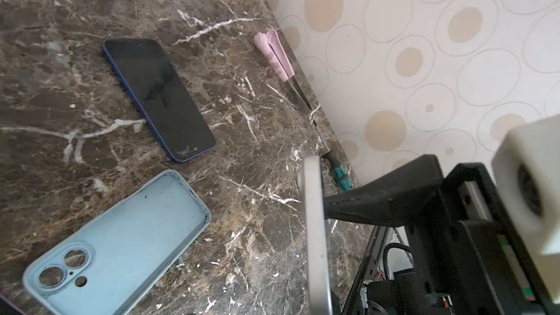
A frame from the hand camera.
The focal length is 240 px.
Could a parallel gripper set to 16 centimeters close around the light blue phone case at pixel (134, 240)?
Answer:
yes
